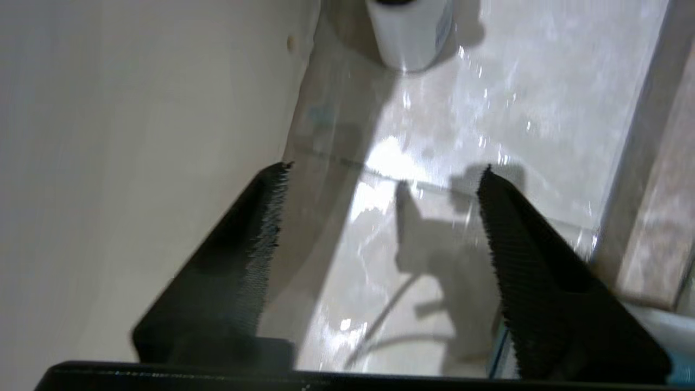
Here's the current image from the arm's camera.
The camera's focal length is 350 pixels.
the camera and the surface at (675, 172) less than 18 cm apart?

No

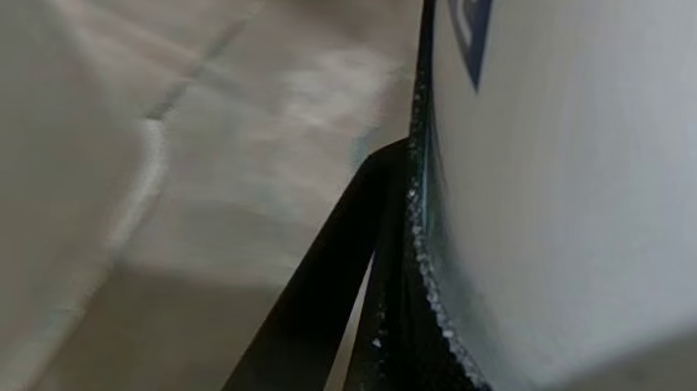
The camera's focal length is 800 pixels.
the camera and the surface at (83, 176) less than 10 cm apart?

No

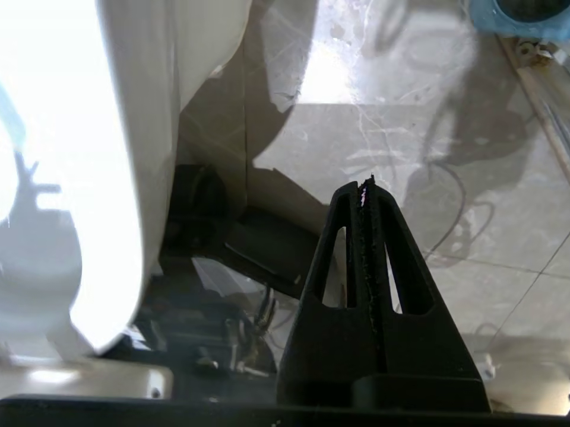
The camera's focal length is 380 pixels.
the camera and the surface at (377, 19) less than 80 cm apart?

Yes

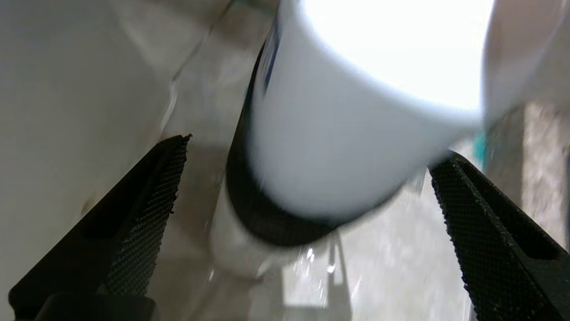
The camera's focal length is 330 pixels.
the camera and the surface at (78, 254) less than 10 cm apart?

Yes

